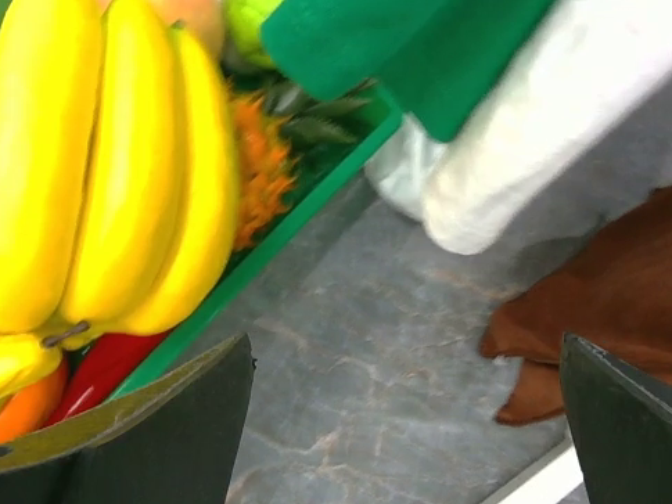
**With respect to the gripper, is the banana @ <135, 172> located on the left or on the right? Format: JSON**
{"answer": "left"}

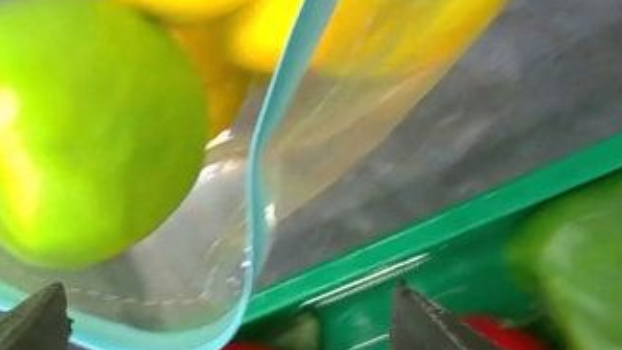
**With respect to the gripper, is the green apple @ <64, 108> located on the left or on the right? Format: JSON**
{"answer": "left"}

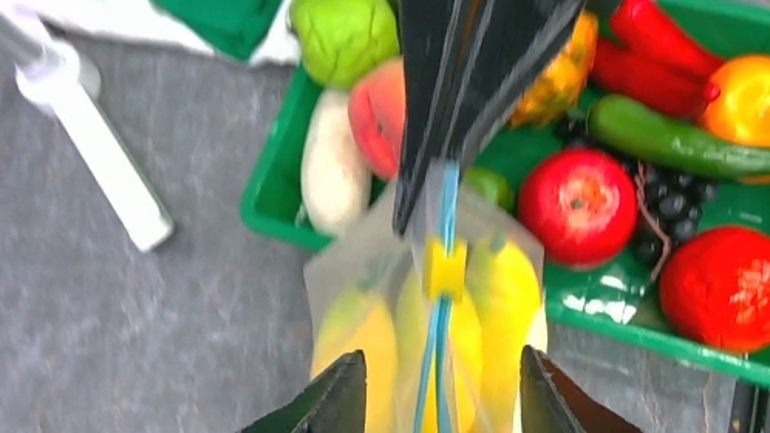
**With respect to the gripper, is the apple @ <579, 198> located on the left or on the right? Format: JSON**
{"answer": "right"}

